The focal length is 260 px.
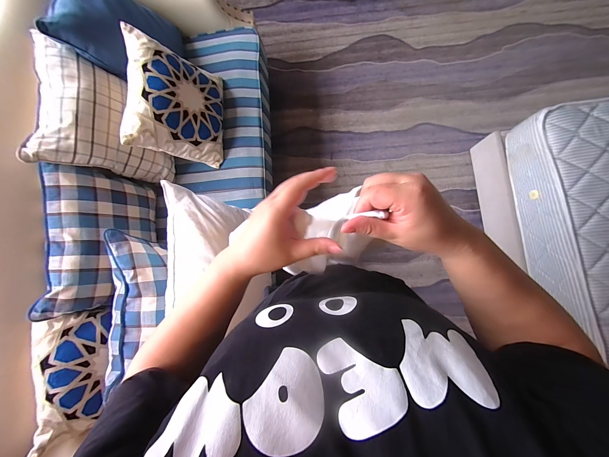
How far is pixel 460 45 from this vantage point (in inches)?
62.12

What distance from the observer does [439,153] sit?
60.97 inches

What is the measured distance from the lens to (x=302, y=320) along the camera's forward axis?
24.3 cm

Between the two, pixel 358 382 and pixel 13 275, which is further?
pixel 13 275

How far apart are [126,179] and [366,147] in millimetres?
1211

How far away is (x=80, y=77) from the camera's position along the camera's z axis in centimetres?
84.0

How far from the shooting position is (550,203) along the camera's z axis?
3.357 feet

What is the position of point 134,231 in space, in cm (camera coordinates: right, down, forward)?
(-62.5, 1.2, 94.0)

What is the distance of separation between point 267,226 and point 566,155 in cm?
126.1

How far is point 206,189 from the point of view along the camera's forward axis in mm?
1117

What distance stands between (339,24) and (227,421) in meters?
2.049

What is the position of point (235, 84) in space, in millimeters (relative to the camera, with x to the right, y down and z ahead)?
(-313, -653, 1161)

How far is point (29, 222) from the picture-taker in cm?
82.3

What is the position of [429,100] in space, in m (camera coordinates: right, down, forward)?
(0.742, -0.757, 1.518)

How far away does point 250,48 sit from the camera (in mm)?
1181

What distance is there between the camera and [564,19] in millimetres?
1485

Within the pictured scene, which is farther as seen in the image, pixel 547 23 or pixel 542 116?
pixel 547 23

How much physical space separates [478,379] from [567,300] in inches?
50.02

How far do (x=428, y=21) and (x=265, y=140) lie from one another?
1341mm

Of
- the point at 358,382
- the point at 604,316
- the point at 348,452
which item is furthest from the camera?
the point at 604,316

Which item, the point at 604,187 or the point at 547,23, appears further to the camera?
the point at 547,23

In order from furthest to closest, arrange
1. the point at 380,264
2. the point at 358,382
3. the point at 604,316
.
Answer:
the point at 380,264
the point at 604,316
the point at 358,382

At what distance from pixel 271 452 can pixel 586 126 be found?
56.59 inches
